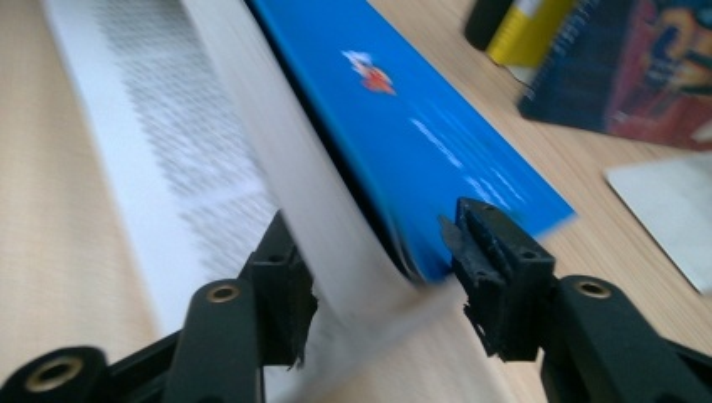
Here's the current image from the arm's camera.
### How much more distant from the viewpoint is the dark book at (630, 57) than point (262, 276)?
By about 6.1 inches.

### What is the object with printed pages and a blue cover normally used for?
Reading

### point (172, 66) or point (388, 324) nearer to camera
Point (388, 324) is closest.

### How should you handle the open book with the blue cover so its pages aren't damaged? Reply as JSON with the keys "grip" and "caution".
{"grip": "hold the cover and pages together with gentle, even pressure", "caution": "avoid creasing or tearing the loose pages"}

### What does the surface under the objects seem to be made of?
It seems to be made of light-coloured wood or a wood-look laminate.

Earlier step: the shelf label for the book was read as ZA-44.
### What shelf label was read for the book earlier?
The shelf label read earlier was ZA-44.

